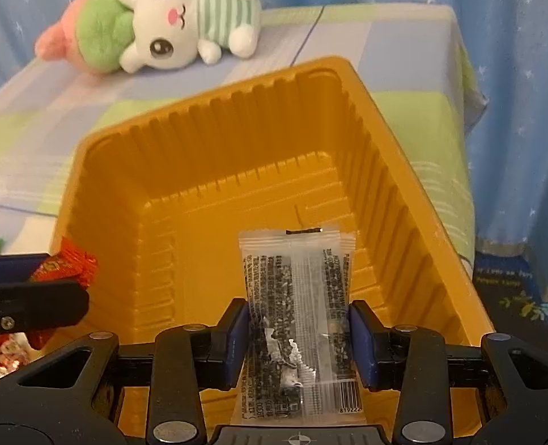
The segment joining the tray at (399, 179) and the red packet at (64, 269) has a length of 16 cm.
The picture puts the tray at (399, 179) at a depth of 20 cm.
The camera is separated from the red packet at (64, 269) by 16 cm.
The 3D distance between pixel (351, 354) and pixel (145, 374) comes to 7 cm.
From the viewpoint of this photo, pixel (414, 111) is 34 cm away.
